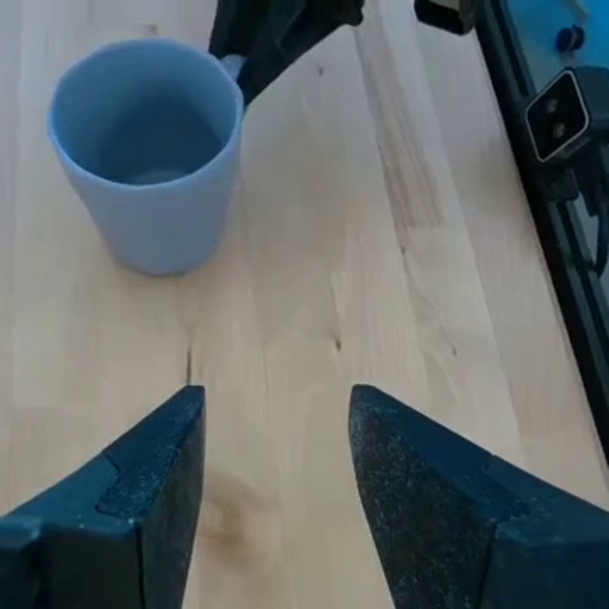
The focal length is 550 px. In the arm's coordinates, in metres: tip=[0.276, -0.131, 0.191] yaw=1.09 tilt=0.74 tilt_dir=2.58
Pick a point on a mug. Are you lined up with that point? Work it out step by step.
Mug: at (146, 104)
Where the gripper would land if it went straight down: (216, 487)
Offset right in the image ≈ -0.043 m
Offset up in the image ≈ 0.186 m
Image right, in the arm's axes = (cos(yaw), sin(yaw)) = (cos(1.09), sin(1.09)) = (0.462, 0.887)
Image up, in the arm's axes = (-sin(yaw), cos(yaw)) = (-0.887, 0.462)
Move = offset right × image right + offset up × image up = -0.043 × (0.462, 0.887) + 0.186 × (-0.887, 0.462) = (-0.185, 0.048) m
Goal = tip + move = (0.276, -0.131) + (-0.185, 0.048) = (0.091, -0.083) m
Distance to move = √((-0.185)² + 0.048²) = 0.191 m
Lined up (within 0.02 m)? 0.191 ≥ 0.02, so no
